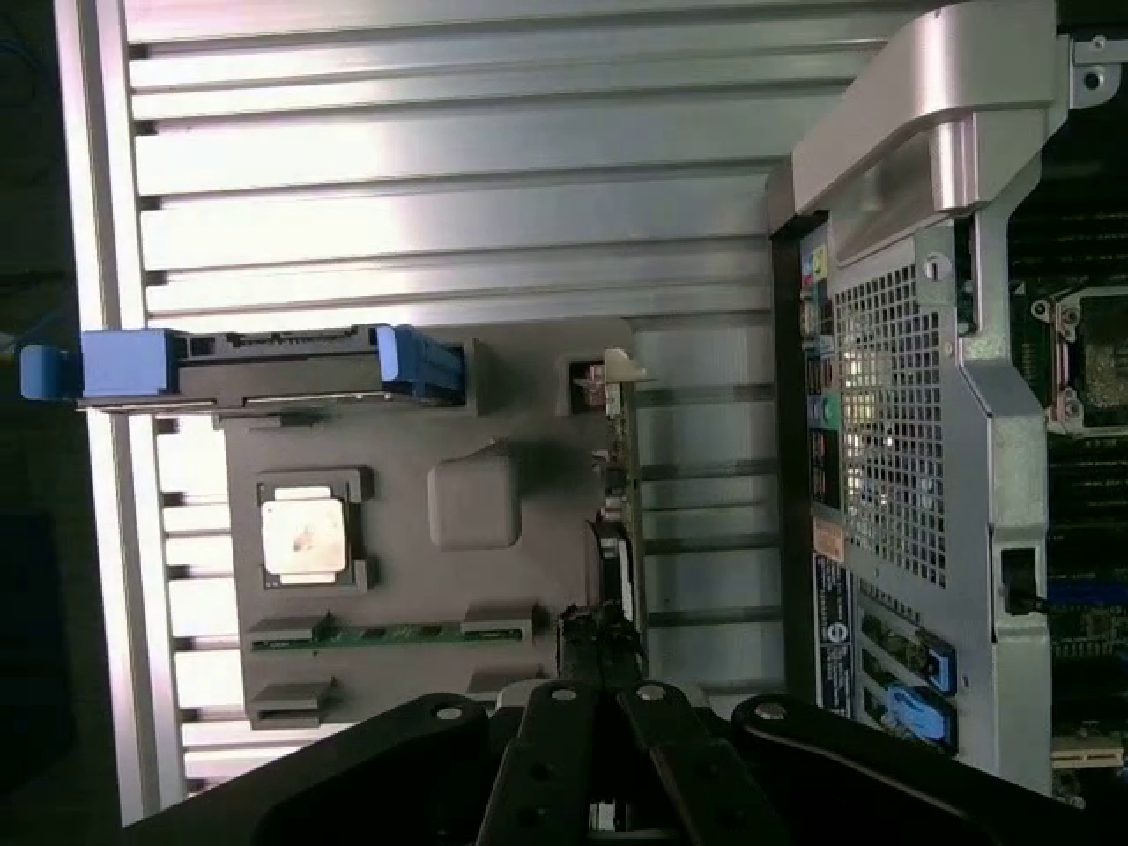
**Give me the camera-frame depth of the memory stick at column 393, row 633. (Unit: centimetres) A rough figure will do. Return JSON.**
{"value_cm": 36}

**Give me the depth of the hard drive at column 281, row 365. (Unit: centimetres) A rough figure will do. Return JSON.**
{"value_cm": 21}

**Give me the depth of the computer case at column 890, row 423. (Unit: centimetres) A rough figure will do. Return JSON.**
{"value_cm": 26}

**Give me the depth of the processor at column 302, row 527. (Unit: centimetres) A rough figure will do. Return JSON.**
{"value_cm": 35}

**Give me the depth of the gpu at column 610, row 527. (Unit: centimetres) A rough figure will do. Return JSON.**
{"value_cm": 30}

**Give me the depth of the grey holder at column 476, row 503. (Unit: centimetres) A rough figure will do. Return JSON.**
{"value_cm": 23}

